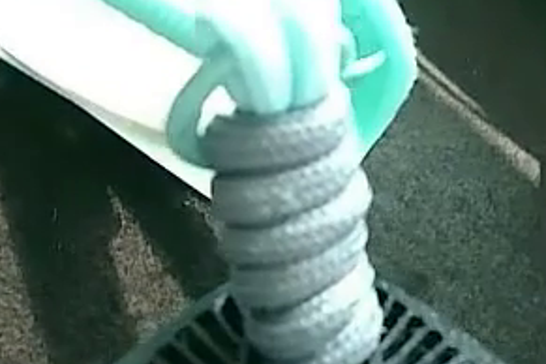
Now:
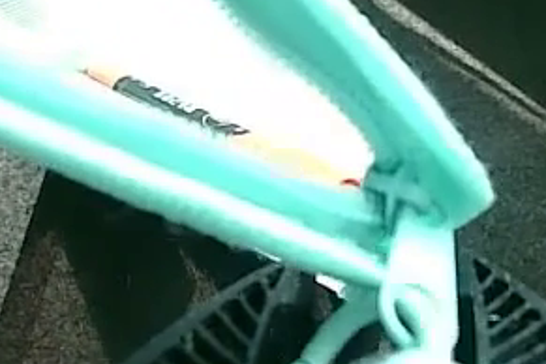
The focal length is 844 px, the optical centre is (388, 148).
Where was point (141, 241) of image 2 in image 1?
[71, 176]
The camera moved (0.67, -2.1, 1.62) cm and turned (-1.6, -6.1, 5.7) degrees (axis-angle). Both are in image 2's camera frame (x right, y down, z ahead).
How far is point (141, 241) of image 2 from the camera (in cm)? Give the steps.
In image 1: (71, 176)
Lens distortion: small
Without the rotation = (71, 176) rotated by (1.6, 6.1, -5.7) degrees = (173, 178)
Disparity in y = 178 − 241 = -63 px
Pixels from centre = 178 − 148 = 30 px
Depth = (focal length × move down − pixels from centre × move ahead) / disparity = (844 × (-2.1) − 30 × 1.62) / (-63) = (-1772.4 − 48.6) / (-63) = -1821 / (-63) = 28.9 cm
